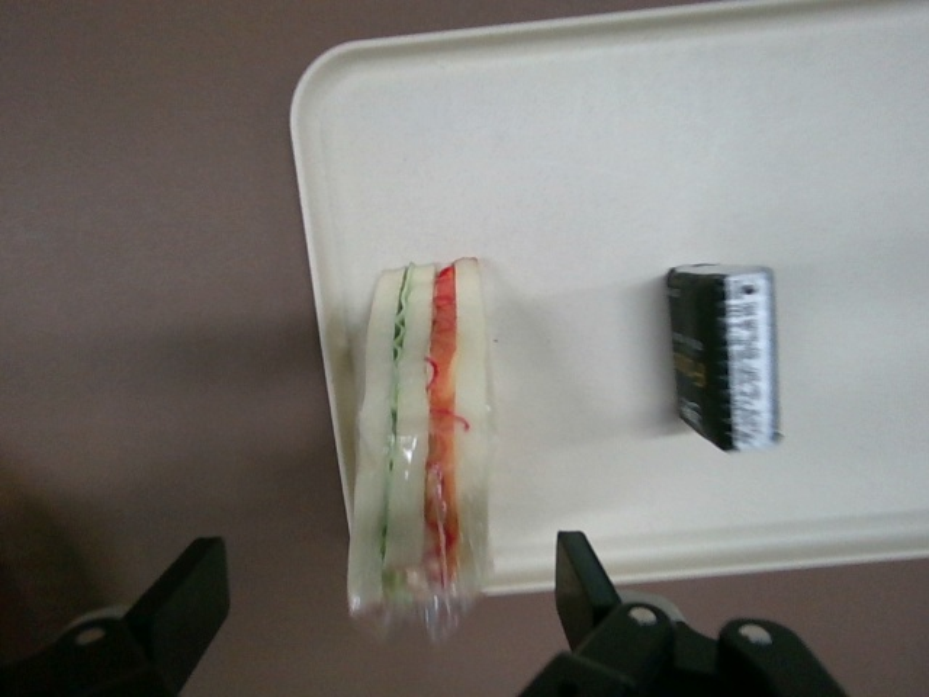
Query: Of the sandwich at x=421, y=450 or the small dark packet at x=723, y=353, which would a right-moving sweep hit last?
(A) the small dark packet
(B) the sandwich
Result: (A) the small dark packet
Query: Which way, right or left in the camera view, would the small dark packet at x=723, y=353 need to slide to close the horizontal gap with the sandwich at x=421, y=450?
(A) right
(B) left
Result: (B) left
Query: From the point of view of a person staring straight into this camera, is the tray at x=610, y=160 toward their left or right?
(A) right
(B) left
Result: (B) left
Query: Which direction, left or right, would you tug the tray at x=610, y=160 to get it nearer the middle of the image?
(A) left
(B) right
Result: (A) left
